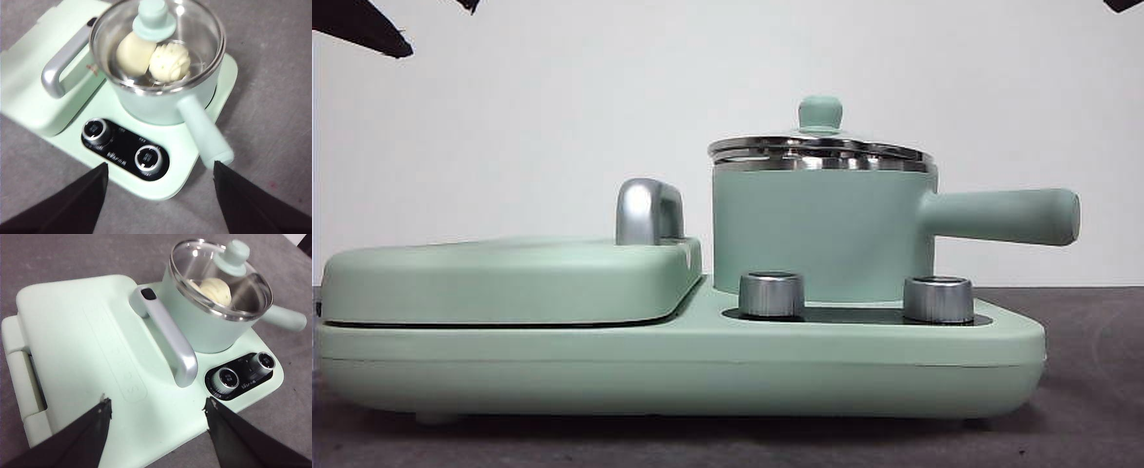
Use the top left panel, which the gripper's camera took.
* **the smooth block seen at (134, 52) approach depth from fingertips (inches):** 7.6
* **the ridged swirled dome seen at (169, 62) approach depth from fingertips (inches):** 7.2
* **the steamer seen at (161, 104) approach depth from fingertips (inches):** 5.4
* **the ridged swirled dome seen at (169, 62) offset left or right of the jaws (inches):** right by 0.5
